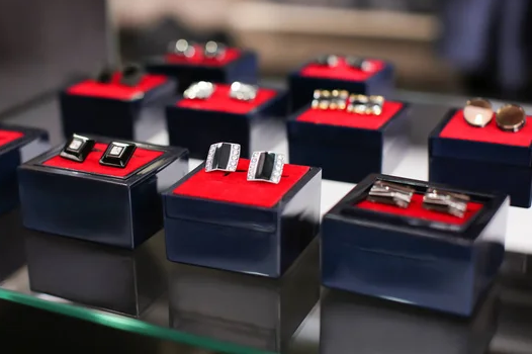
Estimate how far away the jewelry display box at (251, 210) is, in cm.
77.0
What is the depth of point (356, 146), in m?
0.894
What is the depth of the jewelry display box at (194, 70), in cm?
105.9
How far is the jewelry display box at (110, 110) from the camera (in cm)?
97.8
